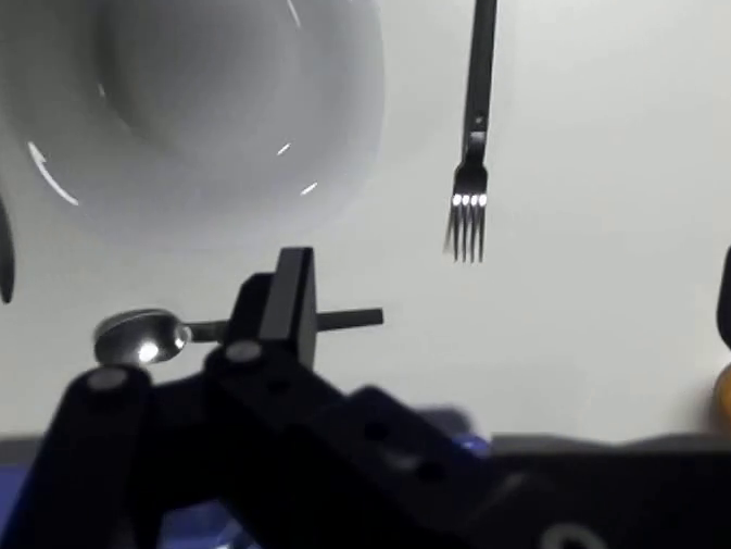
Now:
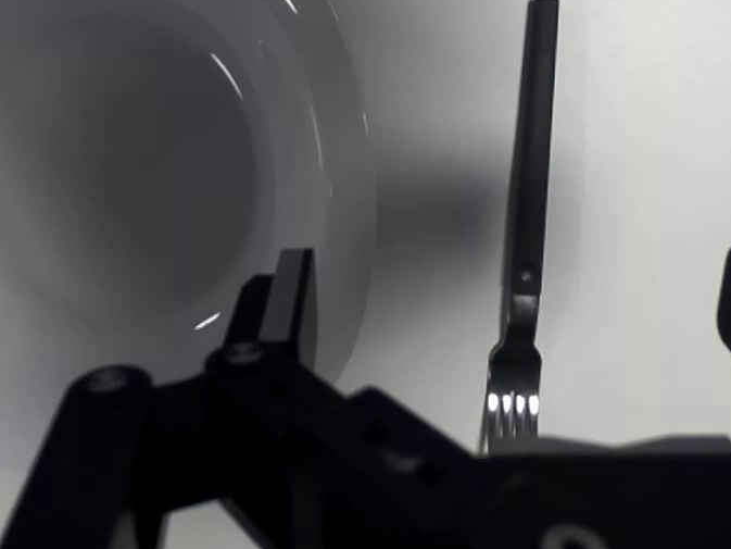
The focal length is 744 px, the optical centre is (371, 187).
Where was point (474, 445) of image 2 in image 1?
[445, 230]
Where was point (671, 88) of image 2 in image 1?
out of view
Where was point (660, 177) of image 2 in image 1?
[566, 54]
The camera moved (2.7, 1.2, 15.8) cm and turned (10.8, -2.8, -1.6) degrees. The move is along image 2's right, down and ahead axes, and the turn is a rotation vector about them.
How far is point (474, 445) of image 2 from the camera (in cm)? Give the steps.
Same point in image 1: (445, 230)
Lens distortion: small
Without the rotation = (445, 230) rotated by (-10.8, 2.8, 1.6) degrees = (482, 377)
Disparity in y = 377 − 445 = -68 px
Pixels from centre = 377 − 187 = 190 px
Depth = (focal length × move down − pixels from centre × move ahead) / disparity = (744 × 1.2 − 190 × 15.8) / (-68) = (892.8 − 3002) / (-68) = -2109.2 / (-68) = 31.0 cm
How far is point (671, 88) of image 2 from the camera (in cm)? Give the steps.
Same point in image 1: out of view, so can't triangulate
Depth ≈ 28.7 cm
